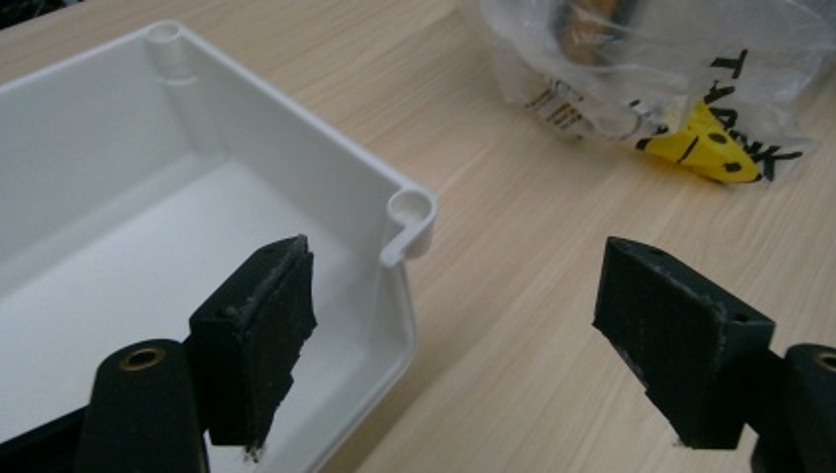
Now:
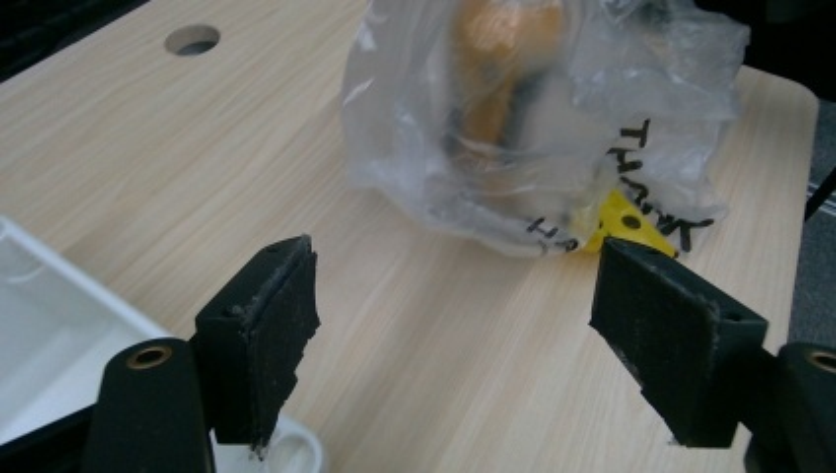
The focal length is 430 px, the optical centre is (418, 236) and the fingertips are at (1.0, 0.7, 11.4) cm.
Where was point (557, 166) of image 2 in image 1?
[660, 55]
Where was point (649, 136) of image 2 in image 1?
[744, 69]
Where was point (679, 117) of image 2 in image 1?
[778, 50]
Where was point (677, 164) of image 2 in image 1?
[772, 88]
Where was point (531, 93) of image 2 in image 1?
out of view
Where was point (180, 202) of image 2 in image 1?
[292, 79]
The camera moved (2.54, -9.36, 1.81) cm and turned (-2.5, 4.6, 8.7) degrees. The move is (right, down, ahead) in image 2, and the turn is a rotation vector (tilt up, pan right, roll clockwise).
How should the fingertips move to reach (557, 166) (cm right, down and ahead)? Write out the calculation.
Same point in image 1: (660, 55)
Lens distortion: small
With the camera's turn undone = (660, 55) rotated by (2.5, -4.6, -8.7) degrees = (591, 8)
Disparity in y = 8 − 166 = -158 px
Pixels from centre = 8 − 236 = -228 px
Depth = (focal length × move down − pixels from centre × move ahead) ÷ disparity = (430 × (-9.36) − (-228) × 1.81) ÷ (-158) = (-4024.8 − (-412.68)) ÷ (-158) = -3612.12 ÷ (-158) = 22.9 cm
Right of the camera = (x − centre x) × depth ÷ focal length = (557 − 418) × 22.9 ÷ 430 = 7.4 cm
Down from the camera = (y − centre y) × depth ÷ focal length = (166 − 236) × 22.9 ÷ 430 = -3.7 cm
Offset = (right, down, depth) − fingertips = (7.4, -3.7, 22.9) − (1.0, 0.7, 11.4) = (6.4, -4.4, 11.5) cm
Between the fingers? no
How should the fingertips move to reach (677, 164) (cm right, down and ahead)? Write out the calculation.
Same point in image 1: (772, 88)
Lens distortion: small
With the camera's turn undone = (772, 88) rotated by (2.5, -4.6, -8.7) degrees = (697, 28)
Disparity in y = 28 − 164 = -136 px
Pixels from centre = 28 − 236 = -208 px
Depth = (focal length × move down − pixels from centre × move ahead) ÷ disparity = (430 × (-9.36) − (-208) × 1.81) ÷ (-136) = (-4024.8 − (-376.48)) ÷ (-136) = -3648.32 ÷ (-136) = 26.8 cm
Right of the camera ≈ 16.3 cm
Down from the camera ≈ -4.6 cm
Offset = (right, down, depth) − fingertips = (16.3, -4.6, 26.8) − (1.0, 0.7, 11.4) = (15.3, -5.3, 15.4) cm
Between the fingers? no
